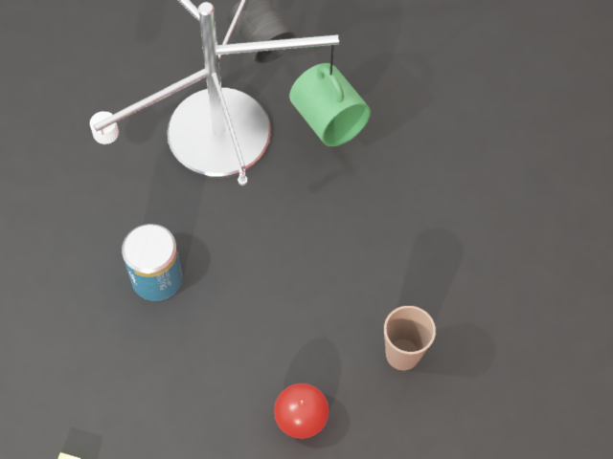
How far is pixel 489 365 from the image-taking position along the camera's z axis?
5.145 feet

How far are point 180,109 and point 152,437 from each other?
51.6cm

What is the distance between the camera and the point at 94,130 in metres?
1.54

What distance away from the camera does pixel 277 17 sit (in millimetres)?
1613

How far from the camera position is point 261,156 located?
5.567ft

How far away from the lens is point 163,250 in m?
1.52

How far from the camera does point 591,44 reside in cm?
181.1

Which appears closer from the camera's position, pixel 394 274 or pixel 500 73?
pixel 394 274

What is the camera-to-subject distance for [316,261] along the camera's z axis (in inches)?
64.33

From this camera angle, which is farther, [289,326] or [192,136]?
[192,136]

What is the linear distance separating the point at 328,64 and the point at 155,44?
1.076ft

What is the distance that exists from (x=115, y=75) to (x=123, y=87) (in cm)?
2.7

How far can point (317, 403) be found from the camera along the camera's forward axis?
147.6 cm

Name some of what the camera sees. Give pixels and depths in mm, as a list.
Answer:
- can [152,262]: 1509 mm

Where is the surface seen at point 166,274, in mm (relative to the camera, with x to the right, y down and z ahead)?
(-193, 63, 1532)

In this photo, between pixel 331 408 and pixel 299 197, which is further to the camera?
pixel 299 197

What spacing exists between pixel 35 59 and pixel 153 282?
0.48 m

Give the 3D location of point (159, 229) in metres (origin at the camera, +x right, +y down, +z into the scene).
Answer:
(-0.202, -0.001, 1.531)
